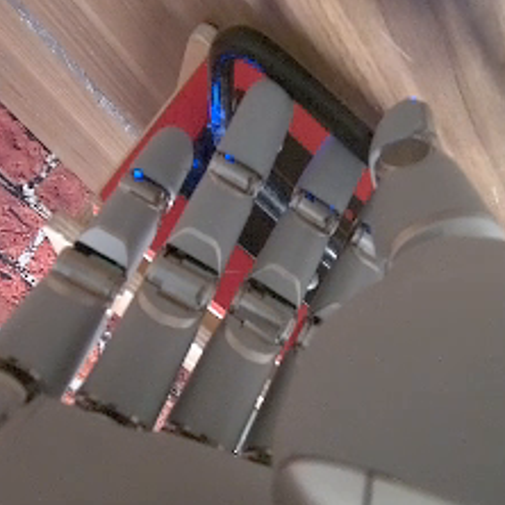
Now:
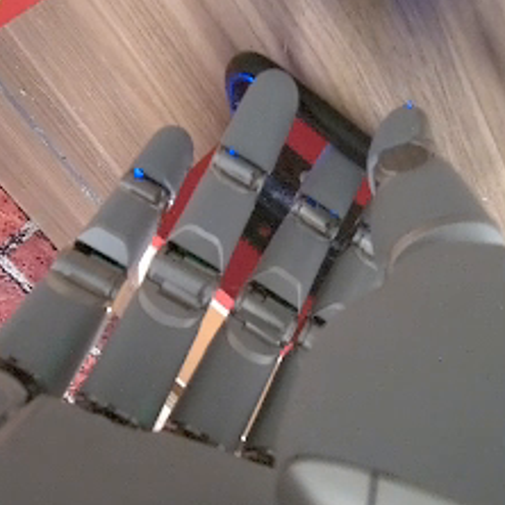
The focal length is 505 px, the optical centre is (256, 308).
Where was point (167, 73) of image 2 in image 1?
out of view
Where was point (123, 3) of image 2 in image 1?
out of view
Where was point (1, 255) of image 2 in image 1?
out of view
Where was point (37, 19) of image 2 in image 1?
out of view
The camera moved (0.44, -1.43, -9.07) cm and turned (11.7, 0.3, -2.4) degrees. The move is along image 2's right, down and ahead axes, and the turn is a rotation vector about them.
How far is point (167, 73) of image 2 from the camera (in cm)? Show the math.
In image 1: out of view, so can't triangulate
Depth by eye ≈ 26.2 cm
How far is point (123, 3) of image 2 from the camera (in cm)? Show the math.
In image 1: out of view, so can't triangulate
Depth by eye ≈ 24.4 cm
